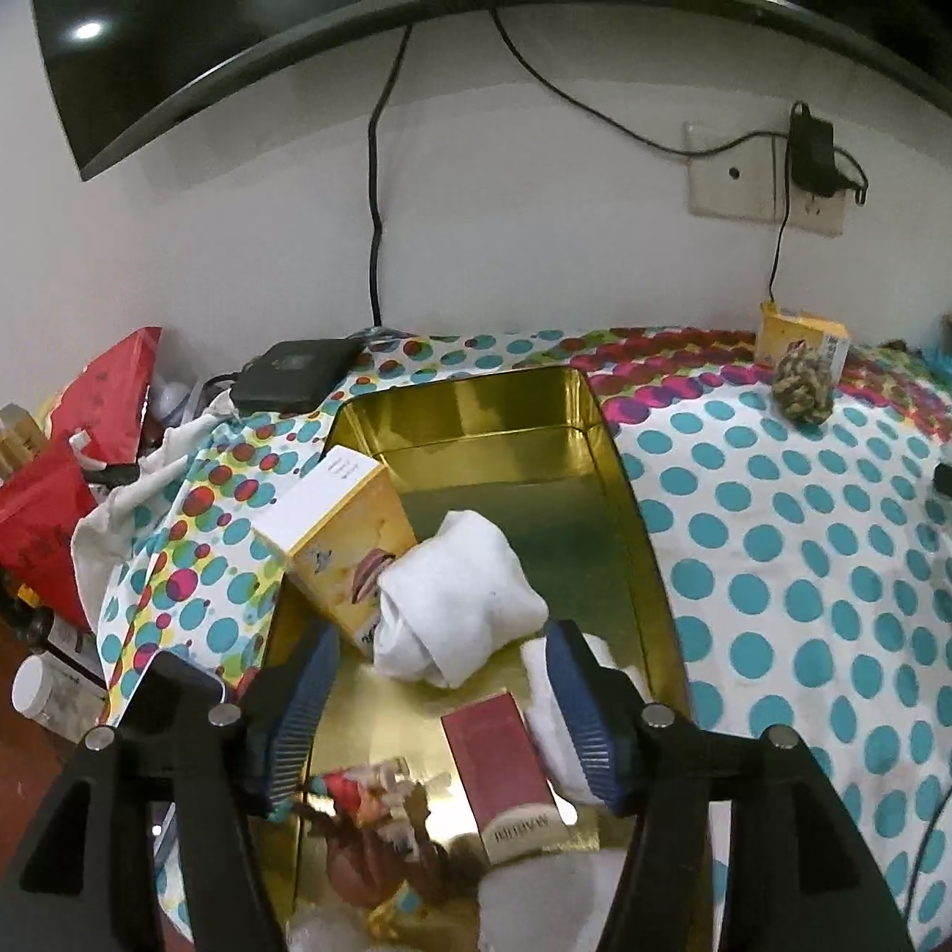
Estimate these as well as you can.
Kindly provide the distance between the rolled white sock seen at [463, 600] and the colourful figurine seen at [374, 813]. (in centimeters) ~8.4 centimeters
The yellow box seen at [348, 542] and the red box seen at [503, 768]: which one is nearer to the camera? The red box
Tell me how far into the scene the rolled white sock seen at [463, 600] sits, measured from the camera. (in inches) ~6.4 inches
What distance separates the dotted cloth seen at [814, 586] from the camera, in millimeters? ~177 millimeters
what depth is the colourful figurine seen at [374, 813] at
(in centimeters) ~12.2 centimeters
